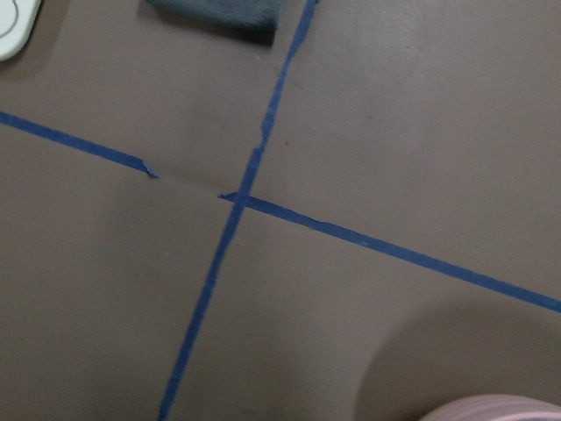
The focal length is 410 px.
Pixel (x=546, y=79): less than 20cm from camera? No
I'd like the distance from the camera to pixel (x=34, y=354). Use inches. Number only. 13.7
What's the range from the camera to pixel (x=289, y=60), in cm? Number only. 34.6
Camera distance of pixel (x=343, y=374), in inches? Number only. 13.8
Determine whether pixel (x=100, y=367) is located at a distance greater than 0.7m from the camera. No
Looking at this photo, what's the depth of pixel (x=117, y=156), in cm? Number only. 34.6
